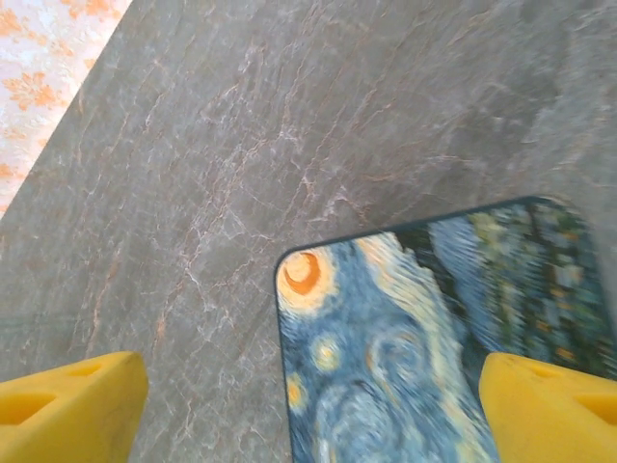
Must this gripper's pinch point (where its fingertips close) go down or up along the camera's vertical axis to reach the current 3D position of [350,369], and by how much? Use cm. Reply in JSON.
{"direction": "down", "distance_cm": 2.4}

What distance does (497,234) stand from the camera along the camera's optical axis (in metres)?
0.13

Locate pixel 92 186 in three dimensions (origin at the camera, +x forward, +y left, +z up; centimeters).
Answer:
(43.6, 25.7, 4.9)

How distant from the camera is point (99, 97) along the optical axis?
44.8cm

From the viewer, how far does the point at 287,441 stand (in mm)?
259

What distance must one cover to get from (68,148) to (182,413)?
36.6 centimetres

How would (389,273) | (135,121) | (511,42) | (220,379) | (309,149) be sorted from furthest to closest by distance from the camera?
(135,121) > (220,379) > (309,149) > (511,42) > (389,273)

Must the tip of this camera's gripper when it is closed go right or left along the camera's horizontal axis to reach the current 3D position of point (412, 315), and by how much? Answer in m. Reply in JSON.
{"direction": "right", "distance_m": 0.038}

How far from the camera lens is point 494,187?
0.669ft

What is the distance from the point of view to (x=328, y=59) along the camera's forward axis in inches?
10.72

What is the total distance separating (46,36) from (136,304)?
332 mm

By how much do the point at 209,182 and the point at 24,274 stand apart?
370 mm

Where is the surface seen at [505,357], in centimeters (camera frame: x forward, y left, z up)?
(8.6, -4.5, -3.0)

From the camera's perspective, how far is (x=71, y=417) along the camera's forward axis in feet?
0.22

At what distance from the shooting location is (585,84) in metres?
0.19

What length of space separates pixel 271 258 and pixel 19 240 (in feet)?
1.50

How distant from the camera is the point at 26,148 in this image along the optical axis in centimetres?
52.1

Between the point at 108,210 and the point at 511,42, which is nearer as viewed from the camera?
the point at 511,42

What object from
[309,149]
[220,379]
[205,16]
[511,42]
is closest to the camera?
[511,42]

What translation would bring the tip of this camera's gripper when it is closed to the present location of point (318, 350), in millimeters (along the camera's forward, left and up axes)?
(73, -2, -19)

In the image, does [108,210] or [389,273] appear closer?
[389,273]

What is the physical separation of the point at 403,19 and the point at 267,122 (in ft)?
0.40

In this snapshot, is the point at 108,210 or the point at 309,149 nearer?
the point at 309,149

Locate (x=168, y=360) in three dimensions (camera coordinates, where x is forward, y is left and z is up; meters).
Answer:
(0.333, 0.128, -0.117)

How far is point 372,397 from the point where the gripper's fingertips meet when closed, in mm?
72

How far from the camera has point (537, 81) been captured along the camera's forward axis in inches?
7.79

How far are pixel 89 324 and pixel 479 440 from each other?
16.29 inches
